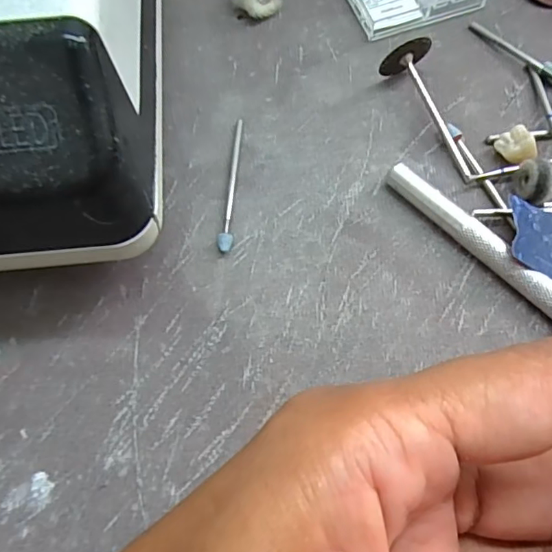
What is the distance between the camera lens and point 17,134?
3.85 inches

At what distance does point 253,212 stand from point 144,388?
5.9 cm

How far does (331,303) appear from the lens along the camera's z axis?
14.5 centimetres

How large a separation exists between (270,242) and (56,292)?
6.3 centimetres

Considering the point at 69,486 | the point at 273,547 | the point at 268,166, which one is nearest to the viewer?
the point at 273,547

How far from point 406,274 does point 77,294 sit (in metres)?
0.09

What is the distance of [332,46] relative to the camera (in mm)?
179

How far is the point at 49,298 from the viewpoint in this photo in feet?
0.48

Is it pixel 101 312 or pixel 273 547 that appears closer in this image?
pixel 273 547

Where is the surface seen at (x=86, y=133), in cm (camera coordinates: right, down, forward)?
(-3.6, -2.7, 10.0)

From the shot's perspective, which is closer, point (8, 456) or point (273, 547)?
point (273, 547)

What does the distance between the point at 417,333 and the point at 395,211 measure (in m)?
0.04

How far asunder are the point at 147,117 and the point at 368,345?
0.08 metres

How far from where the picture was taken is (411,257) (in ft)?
0.49

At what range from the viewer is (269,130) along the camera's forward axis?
16.7 centimetres

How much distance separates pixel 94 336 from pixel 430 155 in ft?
0.37

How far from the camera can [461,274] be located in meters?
0.15

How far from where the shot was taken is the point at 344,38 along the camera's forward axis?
180 mm

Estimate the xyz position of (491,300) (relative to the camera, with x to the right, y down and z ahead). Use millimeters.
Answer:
(60, 7, 145)

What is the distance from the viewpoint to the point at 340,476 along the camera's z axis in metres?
0.08

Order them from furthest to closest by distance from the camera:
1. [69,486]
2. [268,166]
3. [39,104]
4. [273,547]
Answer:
[268,166] > [69,486] > [39,104] > [273,547]

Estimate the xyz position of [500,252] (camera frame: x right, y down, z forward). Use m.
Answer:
(0.062, -0.006, 0.142)

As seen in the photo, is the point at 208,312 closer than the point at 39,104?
No
